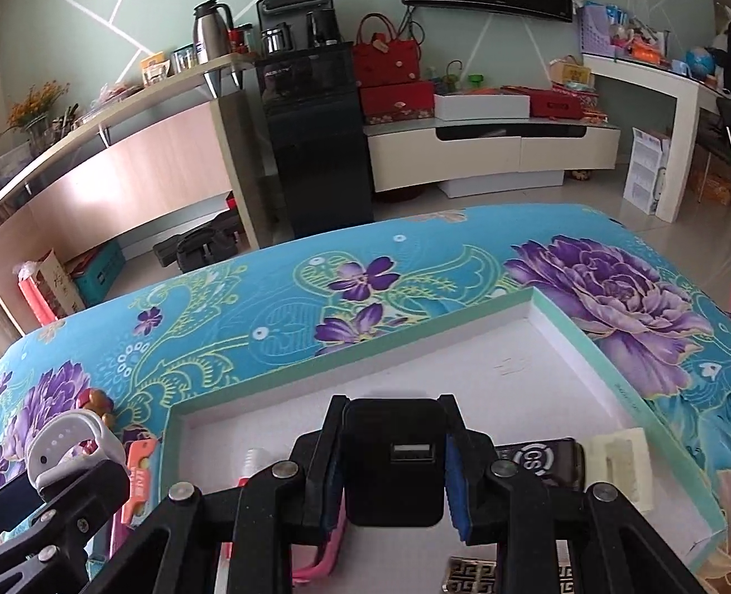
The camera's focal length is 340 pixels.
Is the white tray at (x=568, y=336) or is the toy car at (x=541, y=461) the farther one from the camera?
the white tray
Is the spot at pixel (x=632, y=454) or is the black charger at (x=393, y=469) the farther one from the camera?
the spot at pixel (x=632, y=454)
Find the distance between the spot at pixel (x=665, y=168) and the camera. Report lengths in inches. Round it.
~40 inches
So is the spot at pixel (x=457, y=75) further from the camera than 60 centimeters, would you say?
yep
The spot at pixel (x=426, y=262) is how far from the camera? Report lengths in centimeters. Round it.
~33 centimeters
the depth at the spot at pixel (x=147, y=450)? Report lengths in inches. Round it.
~8 inches
